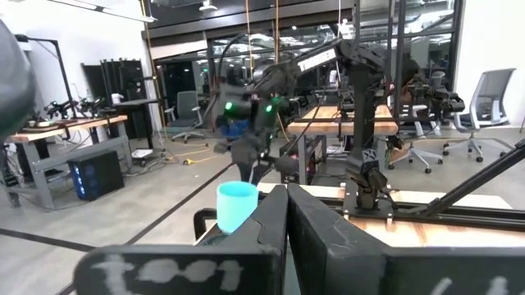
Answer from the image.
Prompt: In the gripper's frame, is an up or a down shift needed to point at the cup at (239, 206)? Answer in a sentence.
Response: In the gripper's frame, the vertical direction toward the cup at (239, 206) is down.

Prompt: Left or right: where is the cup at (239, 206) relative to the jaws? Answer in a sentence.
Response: The side of the gripper that the cup at (239, 206) is on is the left.

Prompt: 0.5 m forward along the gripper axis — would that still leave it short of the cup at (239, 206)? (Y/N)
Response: N

